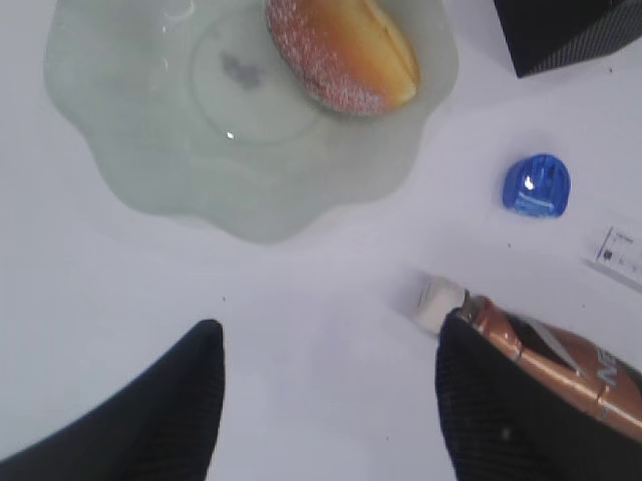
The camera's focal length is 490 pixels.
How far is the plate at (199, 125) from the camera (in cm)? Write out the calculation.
Actual size ≈ 20.9 cm
Opposite edges: (69, 121), (425, 121)
Size in pixels = 425 - 69 = 356 px
Depth = focal length × actual size / size in pixels = 490 × 20.9 / 356 = 28.8 cm
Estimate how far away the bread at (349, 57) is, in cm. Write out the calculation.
Actual size ≈ 6.9 cm
Opposite edges: (283, 57), (414, 57)
Size in pixels = 414 - 283 = 131 px
Depth = focal length × actual size / size in pixels = 490 × 6.9 / 131 = 25.8 cm
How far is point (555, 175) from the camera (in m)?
0.309
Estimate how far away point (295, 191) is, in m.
0.313
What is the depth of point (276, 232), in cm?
31.0
